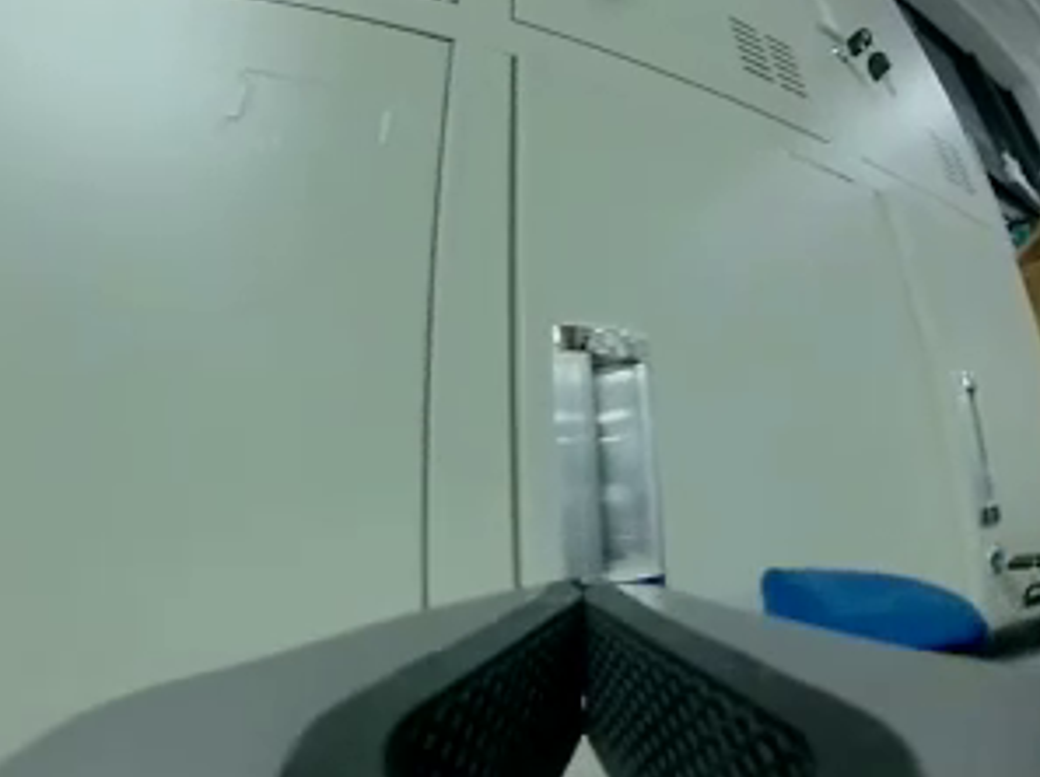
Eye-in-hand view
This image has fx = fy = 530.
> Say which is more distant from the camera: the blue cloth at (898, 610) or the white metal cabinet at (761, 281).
white metal cabinet
